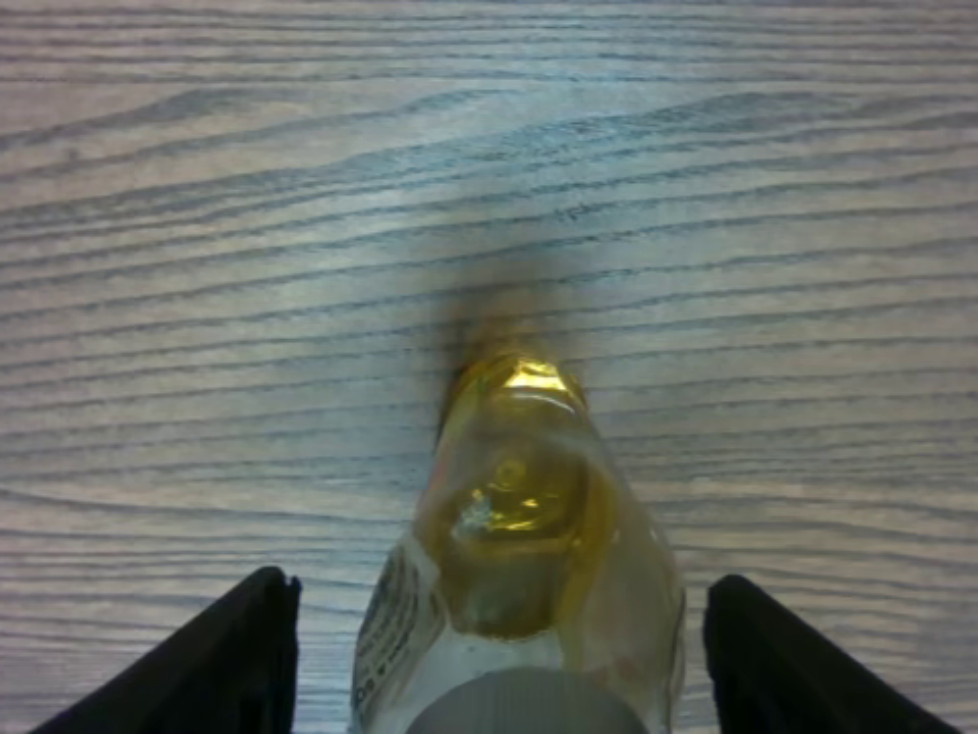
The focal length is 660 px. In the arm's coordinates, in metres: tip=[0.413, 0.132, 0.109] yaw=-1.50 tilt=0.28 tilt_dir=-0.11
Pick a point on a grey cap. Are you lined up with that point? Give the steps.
Grey cap: at (528, 700)
Going straight down, the gripper lands at: (518, 607)
Error right in the picture ≈ -0.001 m
Error up in the picture ≈ 0.005 m, after correcting for the viewing angle (in raw pixels, the point is below the landing spot)
Picture right, in the arm's axes = (cos(yaw), sin(yaw)) = (cos(-1.50), sin(-1.50)) = (0.071, -0.997)
Picture up, in the arm's axes = (-sin(yaw), cos(yaw)) = (0.997, 0.071)
Move = error right × picture right + error up × picture up = -0.001 × (0.071, -0.997) + 0.005 × (0.997, 0.071) = (0.005, 0.001) m
New position = tip + move = (0.413, 0.132) + (0.005, 0.001) = (0.418, 0.133) m
Length of the move = √(0.005² + 0.001²) = 0.005 m
Lined up (within 0.02 m)? 0.005 < 0.02, so yes
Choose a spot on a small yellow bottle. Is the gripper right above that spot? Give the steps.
Small yellow bottle: at (528, 584)
Going straight down, the gripper lands at: (518, 607)
Error right in the picture ≈ 0.000 m
Error up in the picture ≈ 0.011 m
Picture right, in the arm's axes = (cos(yaw), sin(yaw)) = (cos(-1.50), sin(-1.50)) = (0.071, -0.997)
Picture up, in the arm's axes = (-sin(yaw), cos(yaw)) = (0.997, 0.071)
Move = error right × picture right + error up × picture up = 0.000 × (0.071, -0.997) + 0.011 × (0.997, 0.071) = (0.011, 0.001) m
New position = tip + move = (0.413, 0.132) + (0.011, 0.001) = (0.424, 0.133) m
Length of the move = √(0.011² + 0.001²) = 0.011 m
Lined up (within 0.02 m)? 0.011 < 0.02, so yes
